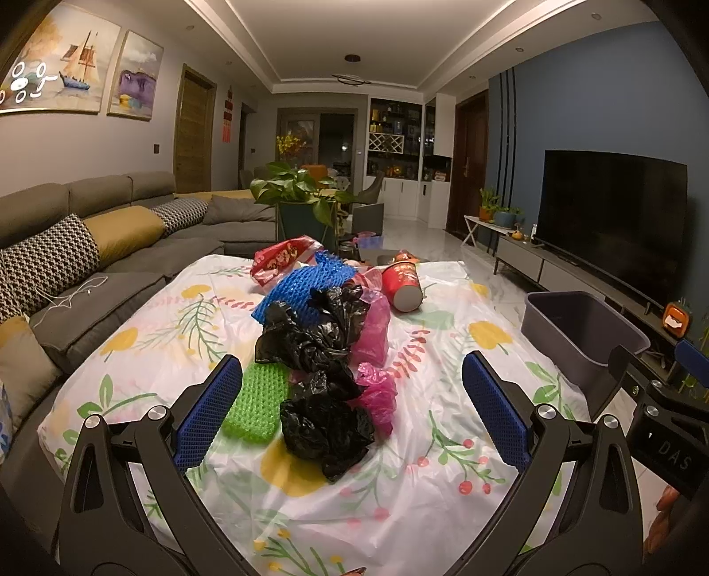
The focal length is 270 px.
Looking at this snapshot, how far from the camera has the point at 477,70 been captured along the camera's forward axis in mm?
2304

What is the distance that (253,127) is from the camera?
4.196 m

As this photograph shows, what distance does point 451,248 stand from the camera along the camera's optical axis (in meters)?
3.080

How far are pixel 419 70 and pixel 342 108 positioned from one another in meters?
1.639

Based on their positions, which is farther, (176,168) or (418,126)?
(418,126)

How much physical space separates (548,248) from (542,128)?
116.9 cm

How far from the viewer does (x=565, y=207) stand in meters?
1.536

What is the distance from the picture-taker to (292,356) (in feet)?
0.874

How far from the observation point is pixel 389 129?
4.287 m

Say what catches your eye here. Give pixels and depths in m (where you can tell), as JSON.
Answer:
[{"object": "flower-print tablecloth", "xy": [426, 443], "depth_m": 0.215}, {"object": "red snack bag", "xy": [284, 259], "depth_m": 0.526}, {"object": "grey sofa", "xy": [144, 263], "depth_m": 1.038}, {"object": "tipped red cup", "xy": [401, 286], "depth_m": 0.425}, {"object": "blue foam net", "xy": [301, 284]}, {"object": "potted plant", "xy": [301, 195]}]

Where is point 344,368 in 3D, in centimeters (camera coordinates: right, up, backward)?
(-0.5, -6.8, -20.6)

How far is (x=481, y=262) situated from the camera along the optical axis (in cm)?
257.1

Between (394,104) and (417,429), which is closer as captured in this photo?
(417,429)

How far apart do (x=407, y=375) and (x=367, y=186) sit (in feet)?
15.484

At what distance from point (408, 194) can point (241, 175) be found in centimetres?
290.7

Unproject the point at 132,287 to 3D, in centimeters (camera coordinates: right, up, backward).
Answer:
(-81.9, -1.7, -76.0)

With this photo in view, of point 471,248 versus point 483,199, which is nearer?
point 483,199

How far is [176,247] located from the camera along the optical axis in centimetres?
126.7
